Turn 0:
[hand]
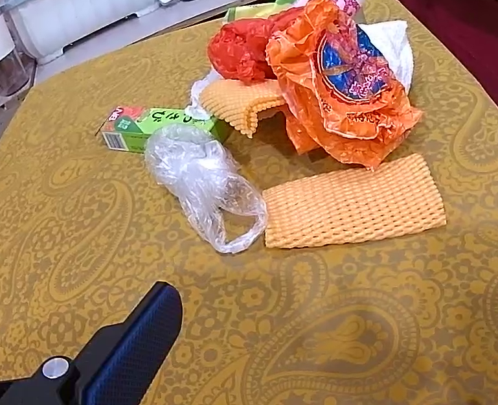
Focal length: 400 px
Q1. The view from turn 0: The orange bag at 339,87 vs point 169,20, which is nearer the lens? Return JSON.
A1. {"result": "orange bag at 339,87"}

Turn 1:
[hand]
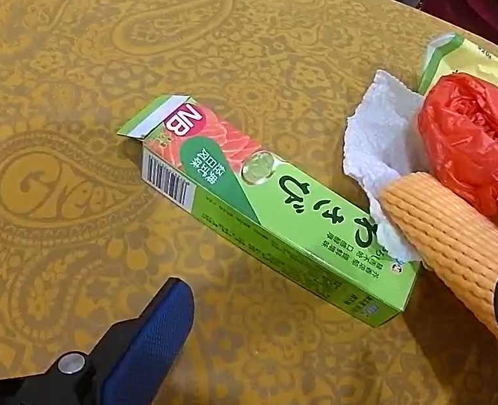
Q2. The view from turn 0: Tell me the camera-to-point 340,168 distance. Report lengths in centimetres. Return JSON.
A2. {"result_cm": 32.9}

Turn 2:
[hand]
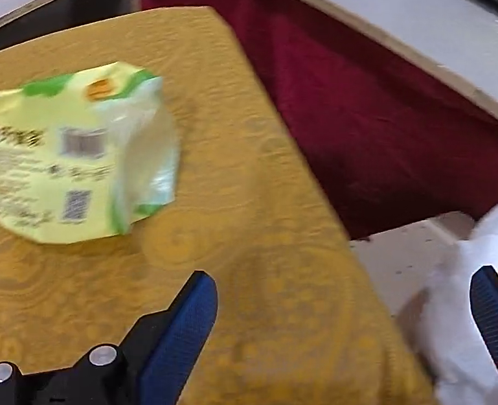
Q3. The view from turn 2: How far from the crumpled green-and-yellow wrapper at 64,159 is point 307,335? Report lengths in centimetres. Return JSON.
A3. {"result_cm": 19.4}

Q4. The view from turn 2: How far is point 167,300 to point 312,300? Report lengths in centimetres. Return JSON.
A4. {"result_cm": 9.2}

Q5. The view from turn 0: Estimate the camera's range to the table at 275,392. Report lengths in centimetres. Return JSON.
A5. {"result_cm": 22.4}

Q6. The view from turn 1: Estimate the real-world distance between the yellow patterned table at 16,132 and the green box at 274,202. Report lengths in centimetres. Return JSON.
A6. {"result_cm": 16.1}

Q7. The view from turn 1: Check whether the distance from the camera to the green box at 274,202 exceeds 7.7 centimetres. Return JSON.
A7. {"result": true}

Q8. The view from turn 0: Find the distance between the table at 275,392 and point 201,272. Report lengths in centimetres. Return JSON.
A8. {"result_cm": 10.9}

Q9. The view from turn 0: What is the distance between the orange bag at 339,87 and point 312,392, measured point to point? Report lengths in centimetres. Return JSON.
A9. {"result_cm": 21.1}

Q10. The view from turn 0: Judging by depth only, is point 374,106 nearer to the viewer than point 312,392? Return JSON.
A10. {"result": false}

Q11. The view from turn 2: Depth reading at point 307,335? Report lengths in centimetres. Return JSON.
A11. {"result_cm": 23.6}

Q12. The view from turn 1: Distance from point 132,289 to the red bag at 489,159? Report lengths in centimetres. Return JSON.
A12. {"result_cm": 18.7}

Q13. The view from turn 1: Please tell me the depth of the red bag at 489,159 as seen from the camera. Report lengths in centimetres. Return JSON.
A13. {"result_cm": 17.3}

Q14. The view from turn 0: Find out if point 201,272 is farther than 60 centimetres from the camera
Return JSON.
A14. {"result": false}

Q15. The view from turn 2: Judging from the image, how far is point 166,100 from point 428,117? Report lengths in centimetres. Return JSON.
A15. {"result_cm": 36.0}

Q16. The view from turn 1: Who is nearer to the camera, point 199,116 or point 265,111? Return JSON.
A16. {"result": "point 199,116"}

